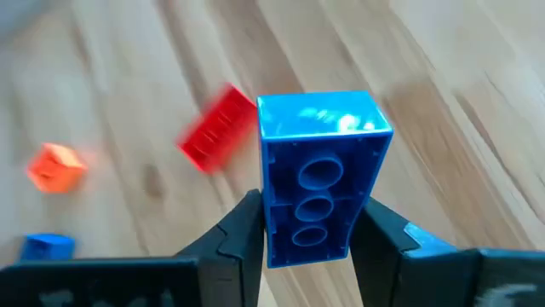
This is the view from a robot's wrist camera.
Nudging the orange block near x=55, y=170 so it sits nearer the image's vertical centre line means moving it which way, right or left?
right
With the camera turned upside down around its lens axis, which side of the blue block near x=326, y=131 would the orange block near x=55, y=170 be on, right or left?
right
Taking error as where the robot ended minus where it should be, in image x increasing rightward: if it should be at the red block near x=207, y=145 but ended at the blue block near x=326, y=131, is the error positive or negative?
positive
